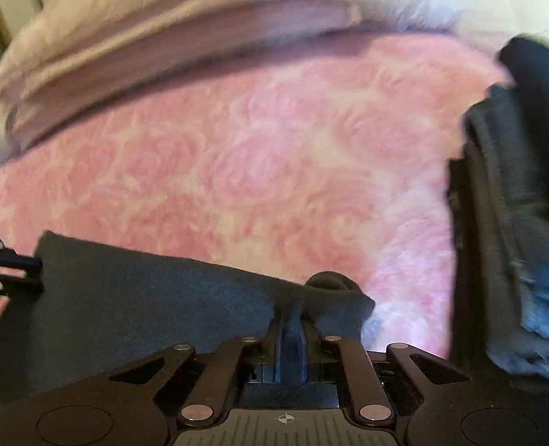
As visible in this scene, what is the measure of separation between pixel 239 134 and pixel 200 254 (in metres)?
0.160

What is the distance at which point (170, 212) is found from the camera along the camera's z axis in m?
0.299

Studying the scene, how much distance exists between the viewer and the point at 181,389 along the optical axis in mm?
72

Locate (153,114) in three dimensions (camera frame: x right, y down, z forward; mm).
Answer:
(-182, -167, 421)

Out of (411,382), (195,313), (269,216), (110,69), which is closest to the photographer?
(411,382)

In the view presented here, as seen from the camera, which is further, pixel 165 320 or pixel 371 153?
pixel 371 153

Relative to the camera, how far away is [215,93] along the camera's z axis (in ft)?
1.392

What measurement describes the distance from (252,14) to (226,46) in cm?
7.6

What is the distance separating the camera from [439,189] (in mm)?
263

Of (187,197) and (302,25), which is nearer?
(187,197)

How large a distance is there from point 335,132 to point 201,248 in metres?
0.193

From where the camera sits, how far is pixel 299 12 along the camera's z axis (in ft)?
1.339

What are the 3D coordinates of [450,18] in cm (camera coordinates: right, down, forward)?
(35.1, -43.4, 44.8)

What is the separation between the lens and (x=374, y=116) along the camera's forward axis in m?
0.343

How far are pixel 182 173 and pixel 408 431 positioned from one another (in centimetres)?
32.6

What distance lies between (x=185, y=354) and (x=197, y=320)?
0.071m

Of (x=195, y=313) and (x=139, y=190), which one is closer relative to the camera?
(x=195, y=313)

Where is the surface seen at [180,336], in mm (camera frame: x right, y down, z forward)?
(-49, 58, 147)

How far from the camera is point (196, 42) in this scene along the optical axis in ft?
1.418

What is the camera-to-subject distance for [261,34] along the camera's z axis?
444mm

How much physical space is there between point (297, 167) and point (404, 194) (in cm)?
10.9

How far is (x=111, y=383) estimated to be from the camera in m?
0.063

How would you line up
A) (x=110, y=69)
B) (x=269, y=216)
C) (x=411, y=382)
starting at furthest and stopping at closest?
(x=110, y=69), (x=269, y=216), (x=411, y=382)
